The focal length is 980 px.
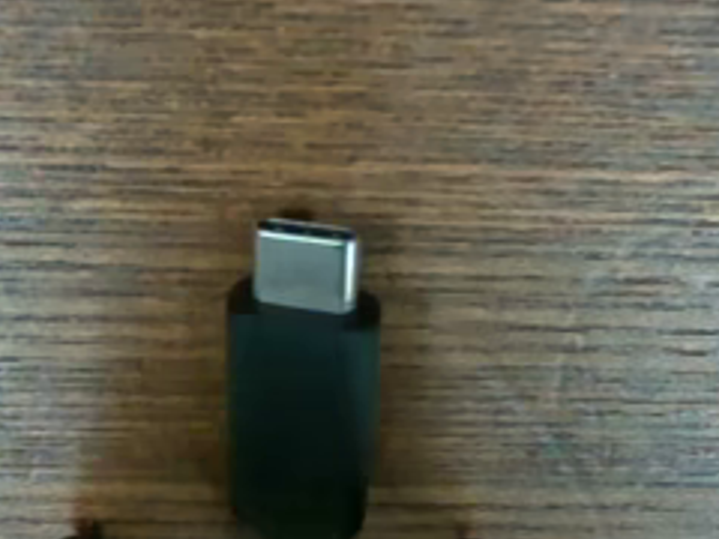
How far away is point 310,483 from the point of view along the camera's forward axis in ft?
0.284

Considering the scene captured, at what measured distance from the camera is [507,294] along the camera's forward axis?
0.271 ft

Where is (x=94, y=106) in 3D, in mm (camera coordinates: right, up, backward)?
(-20, 12, -71)

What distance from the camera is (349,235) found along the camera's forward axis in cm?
7.6

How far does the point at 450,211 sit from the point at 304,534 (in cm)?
3.4

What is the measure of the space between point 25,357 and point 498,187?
4.3 centimetres

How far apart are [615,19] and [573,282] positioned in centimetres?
2.2

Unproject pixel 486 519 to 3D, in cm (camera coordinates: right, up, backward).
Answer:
(1.2, -2.4, -9.6)

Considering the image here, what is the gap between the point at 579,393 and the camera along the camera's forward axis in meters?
0.089

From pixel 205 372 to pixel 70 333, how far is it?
1.2cm

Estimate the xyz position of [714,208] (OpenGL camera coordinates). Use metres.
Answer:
(0.028, 0.005, -0.080)

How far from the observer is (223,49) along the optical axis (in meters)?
0.070

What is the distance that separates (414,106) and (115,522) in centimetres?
5.0

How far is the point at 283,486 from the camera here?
0.087m

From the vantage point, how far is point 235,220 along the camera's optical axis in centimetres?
7.7

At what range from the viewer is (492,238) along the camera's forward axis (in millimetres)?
80

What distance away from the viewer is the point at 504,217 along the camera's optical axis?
79 mm

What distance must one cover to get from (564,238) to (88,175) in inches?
1.51
